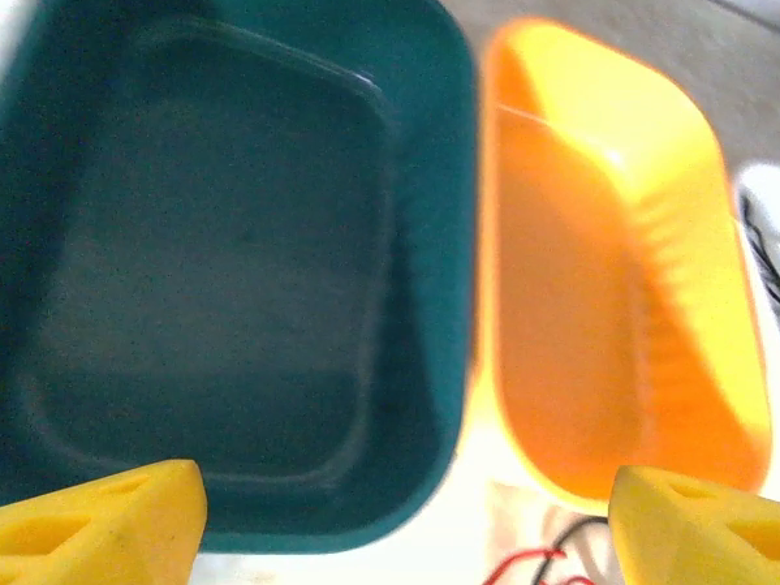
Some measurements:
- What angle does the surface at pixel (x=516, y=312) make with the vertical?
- 89°
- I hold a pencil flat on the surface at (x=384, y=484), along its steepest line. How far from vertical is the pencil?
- 4°
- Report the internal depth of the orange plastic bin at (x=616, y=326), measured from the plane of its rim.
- 6.3 centimetres
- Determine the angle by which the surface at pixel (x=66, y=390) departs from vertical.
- 89°
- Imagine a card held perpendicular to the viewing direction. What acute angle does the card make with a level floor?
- 29°
